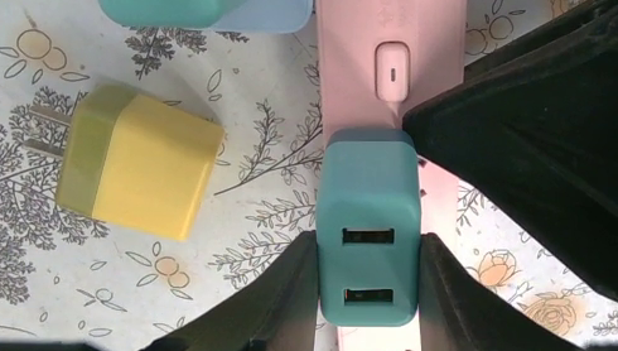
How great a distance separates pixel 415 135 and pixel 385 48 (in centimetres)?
2.7

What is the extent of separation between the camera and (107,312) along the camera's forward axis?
24.4 centimetres

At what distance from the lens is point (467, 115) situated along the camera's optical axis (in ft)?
0.47

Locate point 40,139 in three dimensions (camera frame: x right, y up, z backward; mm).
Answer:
(-96, 13, -210)

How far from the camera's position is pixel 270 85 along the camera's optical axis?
196mm

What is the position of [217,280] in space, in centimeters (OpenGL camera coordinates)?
(-3.7, -4.4, -23.4)

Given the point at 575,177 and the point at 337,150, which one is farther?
the point at 337,150

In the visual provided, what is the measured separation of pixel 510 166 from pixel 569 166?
0.02 metres

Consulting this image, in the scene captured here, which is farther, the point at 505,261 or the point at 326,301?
the point at 505,261

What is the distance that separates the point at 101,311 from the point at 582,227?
0.20m

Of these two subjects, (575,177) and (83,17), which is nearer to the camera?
(575,177)

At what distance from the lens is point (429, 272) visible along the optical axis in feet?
0.37

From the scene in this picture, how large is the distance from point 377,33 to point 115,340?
0.18m

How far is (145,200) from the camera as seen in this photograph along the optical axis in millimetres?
188

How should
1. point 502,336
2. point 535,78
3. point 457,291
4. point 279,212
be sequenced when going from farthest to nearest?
point 279,212
point 535,78
point 457,291
point 502,336

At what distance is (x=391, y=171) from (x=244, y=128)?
0.08 metres

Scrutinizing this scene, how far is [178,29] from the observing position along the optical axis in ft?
0.62

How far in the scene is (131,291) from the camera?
23.9cm

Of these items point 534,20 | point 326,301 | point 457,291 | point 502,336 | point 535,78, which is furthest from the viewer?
point 534,20

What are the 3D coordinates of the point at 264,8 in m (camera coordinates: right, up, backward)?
(-0.012, 0.048, -0.157)

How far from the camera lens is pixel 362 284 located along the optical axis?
13.6 cm

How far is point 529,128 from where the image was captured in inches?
5.10

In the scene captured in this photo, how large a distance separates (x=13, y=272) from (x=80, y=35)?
0.349 feet
